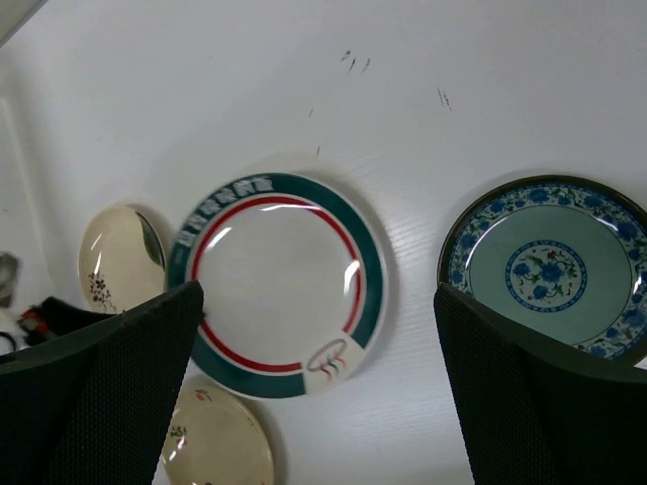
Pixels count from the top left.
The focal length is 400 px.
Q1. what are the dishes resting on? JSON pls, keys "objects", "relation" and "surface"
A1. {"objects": "dishes", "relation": "on", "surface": "white surface"}

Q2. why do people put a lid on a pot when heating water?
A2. A lid traps heat and steam so the water boils faster.

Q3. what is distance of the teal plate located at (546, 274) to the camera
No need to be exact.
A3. approximately 11 in

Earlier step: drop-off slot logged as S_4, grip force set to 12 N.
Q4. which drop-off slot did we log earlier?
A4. The drop-off slot was logged as S_4.

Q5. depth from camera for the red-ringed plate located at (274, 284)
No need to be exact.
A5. approximately 15 in

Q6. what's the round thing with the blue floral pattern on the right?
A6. It's a plate.

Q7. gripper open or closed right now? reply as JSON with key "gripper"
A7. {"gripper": "open"}

